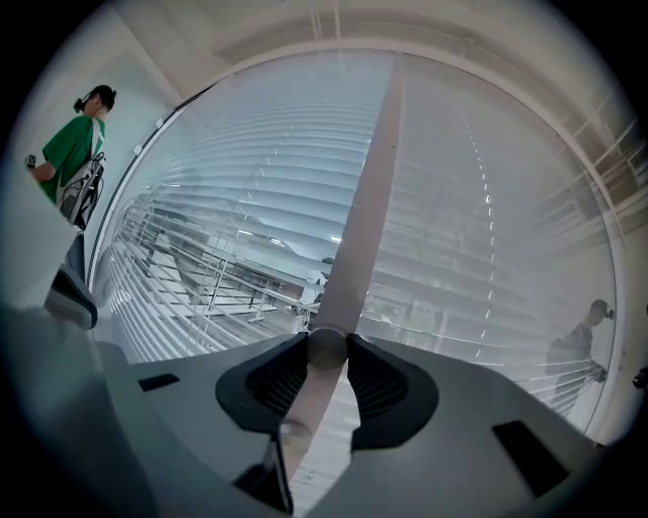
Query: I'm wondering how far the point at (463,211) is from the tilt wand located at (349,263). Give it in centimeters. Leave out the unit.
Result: 16.5
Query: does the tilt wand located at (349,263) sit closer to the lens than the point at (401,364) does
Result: no
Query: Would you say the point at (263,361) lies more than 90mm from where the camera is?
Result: no
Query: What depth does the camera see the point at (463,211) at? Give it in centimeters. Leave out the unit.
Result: 14.6
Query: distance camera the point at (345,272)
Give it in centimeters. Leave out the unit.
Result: 11.5
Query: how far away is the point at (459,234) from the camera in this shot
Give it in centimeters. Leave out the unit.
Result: 14.1
